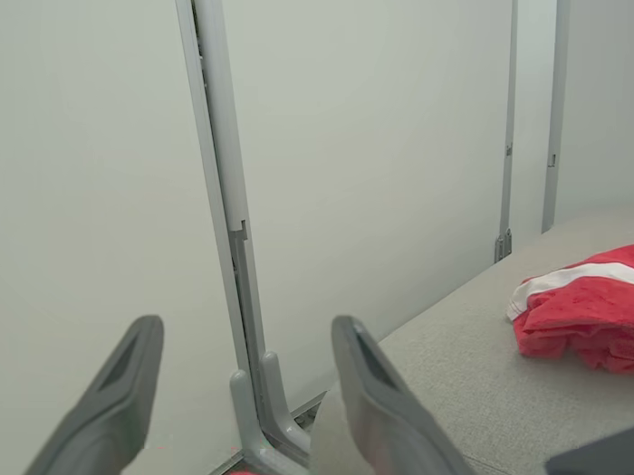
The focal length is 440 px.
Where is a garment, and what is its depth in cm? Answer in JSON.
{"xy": [619, 308], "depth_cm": 38.5}
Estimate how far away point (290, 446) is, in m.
0.868
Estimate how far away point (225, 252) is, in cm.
73.8
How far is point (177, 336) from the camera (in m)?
0.695
